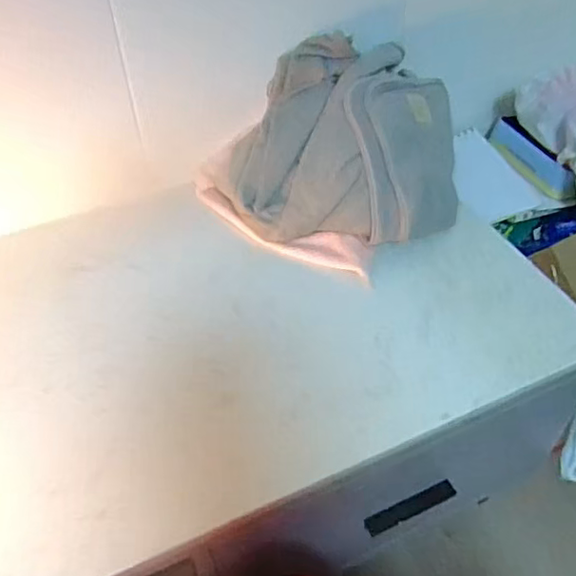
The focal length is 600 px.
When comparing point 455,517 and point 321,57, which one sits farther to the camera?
point 455,517

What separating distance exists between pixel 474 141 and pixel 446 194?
33.3cm

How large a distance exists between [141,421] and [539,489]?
673 mm

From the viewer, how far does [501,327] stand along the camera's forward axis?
2.266ft

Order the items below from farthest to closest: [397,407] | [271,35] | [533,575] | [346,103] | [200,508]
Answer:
[271,35]
[533,575]
[346,103]
[397,407]
[200,508]

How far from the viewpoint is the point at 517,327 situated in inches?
27.17

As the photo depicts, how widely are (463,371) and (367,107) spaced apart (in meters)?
0.35

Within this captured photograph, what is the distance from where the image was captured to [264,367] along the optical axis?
0.66 m

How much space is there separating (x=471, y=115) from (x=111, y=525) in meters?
0.88

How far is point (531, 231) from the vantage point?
0.97 meters

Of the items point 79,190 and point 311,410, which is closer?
point 311,410

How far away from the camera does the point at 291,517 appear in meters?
0.58

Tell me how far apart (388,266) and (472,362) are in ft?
0.54

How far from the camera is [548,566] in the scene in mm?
922

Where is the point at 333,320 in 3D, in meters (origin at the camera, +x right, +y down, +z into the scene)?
(0.053, 0.038, 0.701)

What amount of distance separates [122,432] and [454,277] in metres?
0.43

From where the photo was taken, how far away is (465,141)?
1050 mm

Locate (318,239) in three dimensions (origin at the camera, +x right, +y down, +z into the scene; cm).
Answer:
(3.9, -6.2, 75.7)

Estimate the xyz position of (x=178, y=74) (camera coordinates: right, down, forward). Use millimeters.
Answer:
(-190, -369, 1034)

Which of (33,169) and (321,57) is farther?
(33,169)

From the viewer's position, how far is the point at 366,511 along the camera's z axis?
0.69 meters

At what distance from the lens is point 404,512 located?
0.71m

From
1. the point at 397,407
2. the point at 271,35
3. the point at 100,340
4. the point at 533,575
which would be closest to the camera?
the point at 397,407
